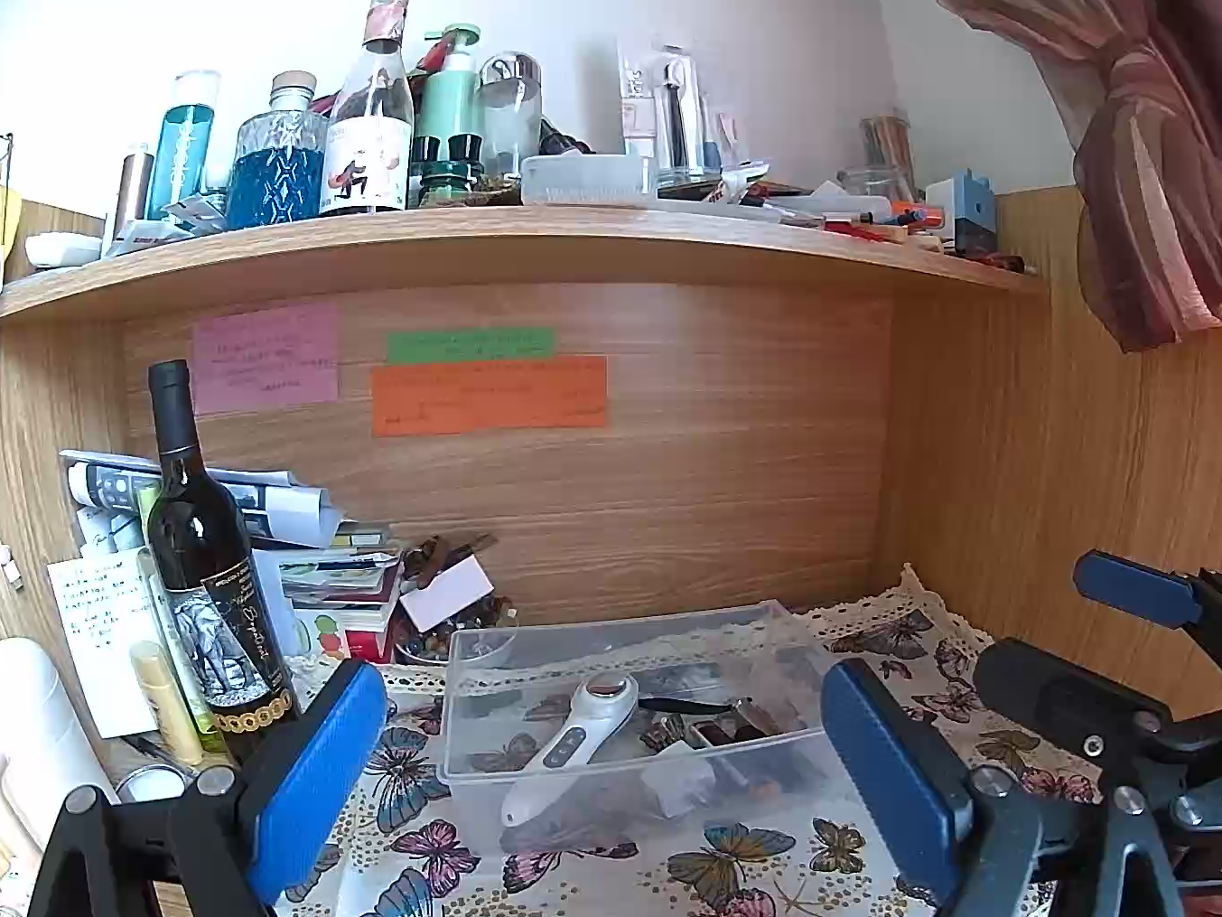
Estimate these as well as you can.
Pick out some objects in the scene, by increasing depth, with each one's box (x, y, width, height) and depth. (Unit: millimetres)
small clear plastic box: [521, 153, 137, 52]; 220 mm
blue liquid bottle: [226, 70, 102, 160]; 226 mm
dark wine bottle: [146, 360, 152, 403]; 267 mm
white handheld device: [501, 673, 138, 155]; 372 mm
pink sticky note: [190, 303, 149, 111]; 412 mm
small clear plastic box: [441, 602, 408, 253]; 427 mm
green sticky note: [387, 326, 168, 39]; 453 mm
orange sticky note: [371, 355, 237, 81]; 482 mm

